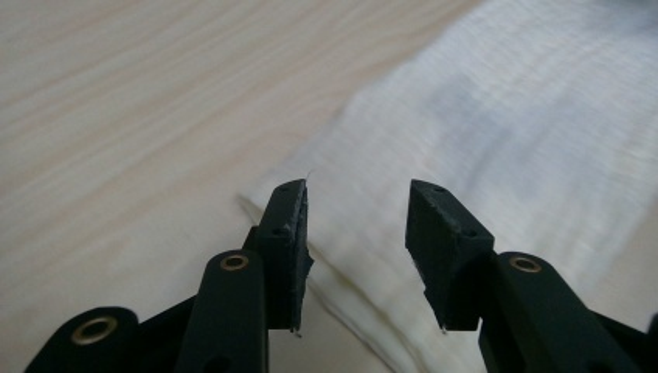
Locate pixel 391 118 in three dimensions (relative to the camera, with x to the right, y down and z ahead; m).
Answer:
(0.035, -0.038, 0.187)

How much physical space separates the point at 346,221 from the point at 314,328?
0.049 m

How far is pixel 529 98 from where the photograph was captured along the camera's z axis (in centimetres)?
19.7

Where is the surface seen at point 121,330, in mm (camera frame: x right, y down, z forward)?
(-35, 24, 56)

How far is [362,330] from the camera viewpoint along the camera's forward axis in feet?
0.452

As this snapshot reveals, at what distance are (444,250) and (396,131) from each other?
4.50 inches

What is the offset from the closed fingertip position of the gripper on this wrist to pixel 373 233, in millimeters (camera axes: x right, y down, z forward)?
(11, 14, 43)

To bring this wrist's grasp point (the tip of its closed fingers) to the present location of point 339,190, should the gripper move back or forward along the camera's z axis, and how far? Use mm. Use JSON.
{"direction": "forward", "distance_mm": 53}

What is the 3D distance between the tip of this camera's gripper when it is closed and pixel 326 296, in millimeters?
50

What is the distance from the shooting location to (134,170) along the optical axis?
16.8 centimetres

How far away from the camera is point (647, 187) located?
17.2 centimetres

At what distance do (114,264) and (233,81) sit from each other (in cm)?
11.4

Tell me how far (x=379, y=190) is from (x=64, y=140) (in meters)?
0.165

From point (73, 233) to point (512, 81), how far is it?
0.815 ft

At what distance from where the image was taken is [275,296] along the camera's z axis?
0.075 m

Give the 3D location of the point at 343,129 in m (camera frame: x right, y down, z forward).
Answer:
(0.008, -0.031, 0.183)

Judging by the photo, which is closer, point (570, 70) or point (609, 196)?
point (609, 196)

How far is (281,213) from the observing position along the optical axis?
0.271ft

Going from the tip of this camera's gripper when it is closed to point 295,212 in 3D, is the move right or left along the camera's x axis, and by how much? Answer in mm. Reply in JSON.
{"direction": "left", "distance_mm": 18}

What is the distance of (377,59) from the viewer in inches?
8.18

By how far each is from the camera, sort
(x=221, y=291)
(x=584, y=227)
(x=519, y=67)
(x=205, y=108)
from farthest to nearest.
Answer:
(x=519, y=67) → (x=205, y=108) → (x=584, y=227) → (x=221, y=291)

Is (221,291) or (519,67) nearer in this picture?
(221,291)

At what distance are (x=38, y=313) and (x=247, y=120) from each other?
125 mm

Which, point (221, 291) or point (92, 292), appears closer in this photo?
point (221, 291)

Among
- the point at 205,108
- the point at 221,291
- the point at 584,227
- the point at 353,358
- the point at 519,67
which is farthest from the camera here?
the point at 519,67

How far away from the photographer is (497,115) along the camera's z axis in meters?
0.191

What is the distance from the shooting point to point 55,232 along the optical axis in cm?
15.3
